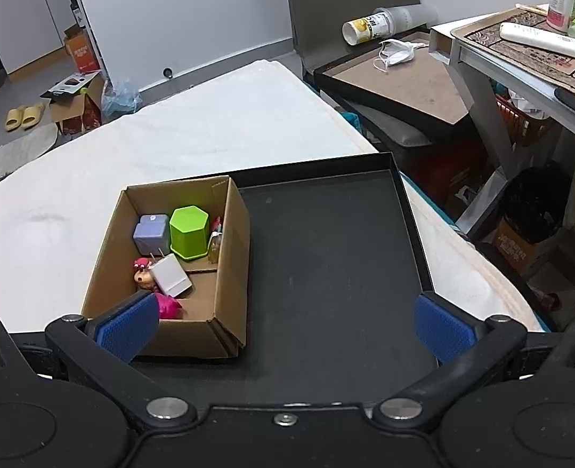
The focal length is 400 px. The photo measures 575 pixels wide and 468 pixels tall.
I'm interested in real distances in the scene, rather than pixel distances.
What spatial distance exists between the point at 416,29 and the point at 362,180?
2.111 feet

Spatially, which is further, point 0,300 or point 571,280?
point 571,280

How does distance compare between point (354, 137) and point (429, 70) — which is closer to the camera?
point (354, 137)

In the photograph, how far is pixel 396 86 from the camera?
77.7 centimetres

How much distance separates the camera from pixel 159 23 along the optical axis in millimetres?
1478

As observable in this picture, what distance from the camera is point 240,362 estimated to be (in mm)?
431

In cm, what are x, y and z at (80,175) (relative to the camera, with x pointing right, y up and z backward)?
(-40.2, 10.6, -69.2)

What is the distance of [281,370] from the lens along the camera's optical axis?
421 millimetres

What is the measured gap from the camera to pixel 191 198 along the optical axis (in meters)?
0.502

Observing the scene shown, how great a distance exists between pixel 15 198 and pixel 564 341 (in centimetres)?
87.8

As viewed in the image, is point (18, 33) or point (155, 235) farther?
point (18, 33)

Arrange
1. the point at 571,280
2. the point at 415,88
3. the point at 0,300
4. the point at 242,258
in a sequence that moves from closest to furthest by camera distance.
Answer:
the point at 242,258, the point at 0,300, the point at 415,88, the point at 571,280

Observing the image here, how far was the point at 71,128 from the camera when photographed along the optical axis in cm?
156.4

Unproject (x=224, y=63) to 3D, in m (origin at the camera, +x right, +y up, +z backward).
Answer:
(-0.301, 0.804, -1.750)

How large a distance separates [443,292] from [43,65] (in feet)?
9.422

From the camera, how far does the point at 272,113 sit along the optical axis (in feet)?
2.376

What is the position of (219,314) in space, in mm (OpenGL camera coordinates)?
(-64, -76, -367)

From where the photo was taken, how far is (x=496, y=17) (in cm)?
43.0

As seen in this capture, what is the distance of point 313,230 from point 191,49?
1.457m

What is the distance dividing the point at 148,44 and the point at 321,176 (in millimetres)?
1363

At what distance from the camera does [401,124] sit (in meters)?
0.687

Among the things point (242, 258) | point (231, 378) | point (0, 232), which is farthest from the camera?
point (0, 232)

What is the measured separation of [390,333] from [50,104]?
169.9 cm
